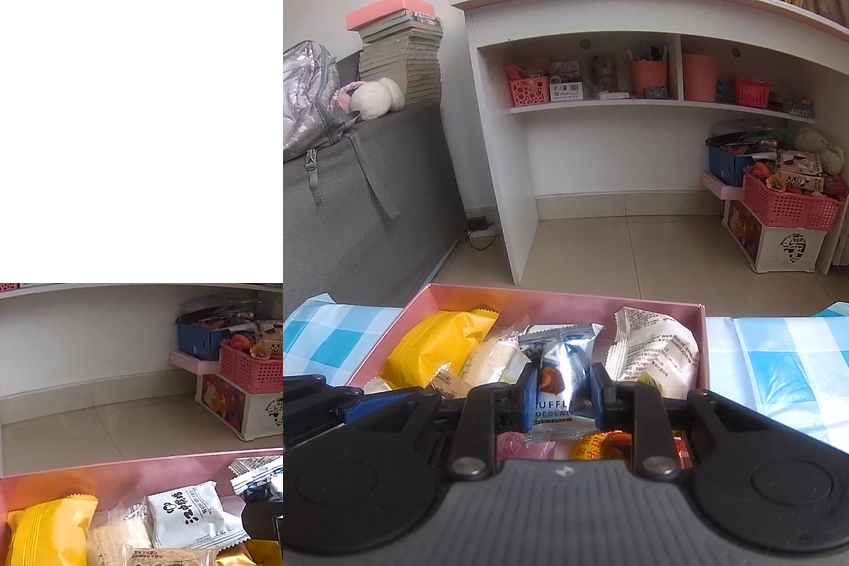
1. camera to the spot at pixel <157, 395> longer than camera to the spot at pixel <107, 427>? Answer yes or no.
yes
2. camera to the spot at pixel <153, 502> longer than camera to the spot at pixel <141, 421>? Answer yes or no.
no
3. camera to the spot at pixel <40, 557> longer than camera to the spot at pixel <32, 384>? Answer yes or no.
no
